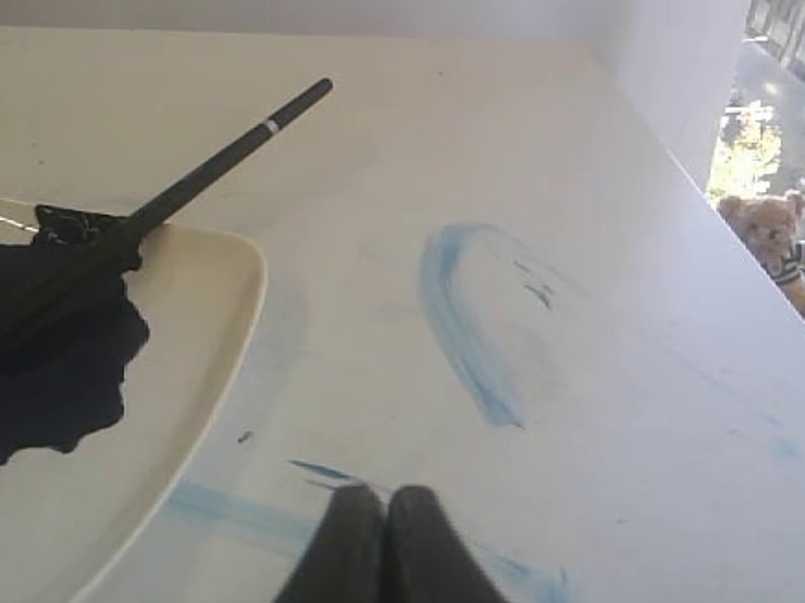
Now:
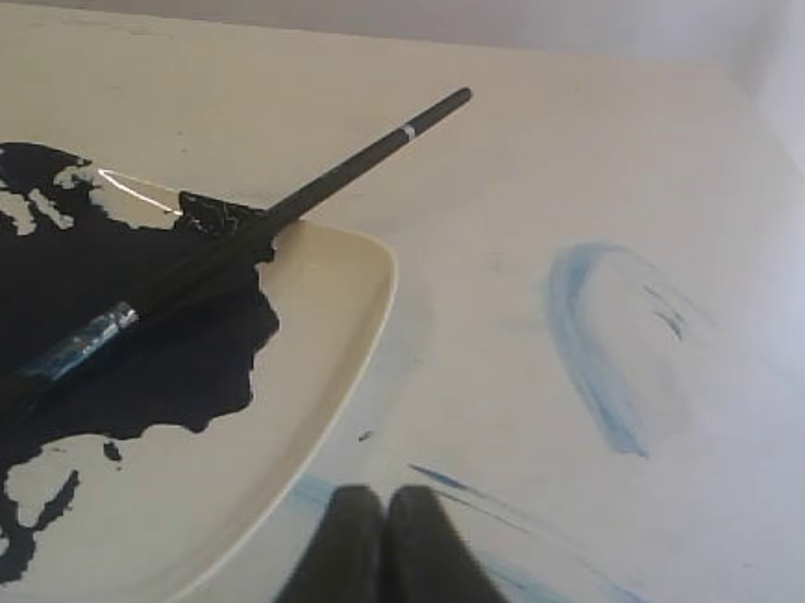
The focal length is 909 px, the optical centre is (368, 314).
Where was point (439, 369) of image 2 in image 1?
[316, 361]
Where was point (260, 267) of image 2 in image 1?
[127, 276]
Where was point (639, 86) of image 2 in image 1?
[501, 65]
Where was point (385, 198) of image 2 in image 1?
[255, 195]
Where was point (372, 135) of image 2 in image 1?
[234, 133]
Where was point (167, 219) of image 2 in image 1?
[24, 234]
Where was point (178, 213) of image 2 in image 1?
[35, 228]
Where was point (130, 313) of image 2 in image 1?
out of view
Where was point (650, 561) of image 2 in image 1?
[529, 528]
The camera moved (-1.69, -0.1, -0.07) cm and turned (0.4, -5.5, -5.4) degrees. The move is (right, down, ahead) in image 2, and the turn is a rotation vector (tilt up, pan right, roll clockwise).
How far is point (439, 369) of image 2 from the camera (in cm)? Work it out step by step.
Match in image 1: (316, 361)
Lens distortion: small
With the camera's turn undone = (316, 361) rotated by (-0.4, 5.5, 5.4) degrees = (399, 366)
Parallax in x = 399 − 439 = -40 px
Pixels from centre = 399 − 368 = 31 px
Depth = (focal length × move right − pixels from centre × move ahead) ÷ parallax = (909 × (-1.69) − 31 × (-0.07)) ÷ (-40) = (-1536.21 − (-2.17)) ÷ (-40) = -1534.04 ÷ (-40) = 38.4 cm
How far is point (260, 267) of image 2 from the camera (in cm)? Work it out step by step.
Match in image 1: (127, 276)
Lens distortion: small
With the camera's turn undone = (127, 276) rotated by (-0.4, 5.5, 5.4) degrees = (223, 265)
Parallax in x = 223 − 260 = -37 px
Pixels from centre = 223 − 368 = -145 px
Depth = (focal length × move right − pixels from centre × move ahead) ÷ parallax = (909 × (-1.69) − (-145) × (-0.07)) ÷ (-37) = (-1536.21 − 10.15) ÷ (-37) = -1546.36 ÷ (-37) = 41.8 cm
